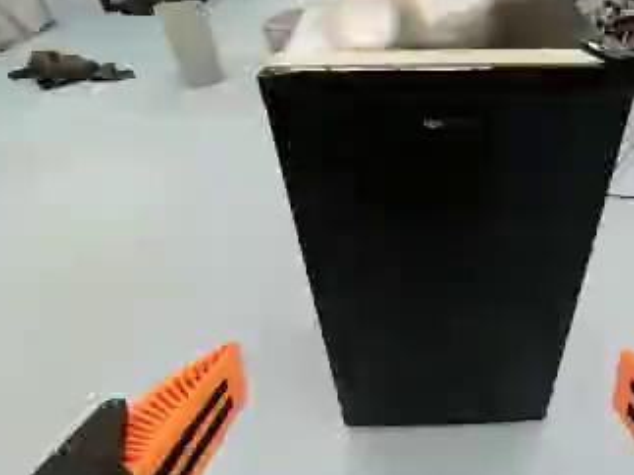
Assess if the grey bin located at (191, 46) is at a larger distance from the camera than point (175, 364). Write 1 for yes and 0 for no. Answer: 1
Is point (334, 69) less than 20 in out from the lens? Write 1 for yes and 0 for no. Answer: 0
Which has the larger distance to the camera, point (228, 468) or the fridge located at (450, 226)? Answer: point (228, 468)
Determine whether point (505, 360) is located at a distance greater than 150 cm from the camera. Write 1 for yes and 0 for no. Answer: 0
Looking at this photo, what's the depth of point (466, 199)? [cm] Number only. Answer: 64.2
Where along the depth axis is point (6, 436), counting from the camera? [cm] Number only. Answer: 122.8
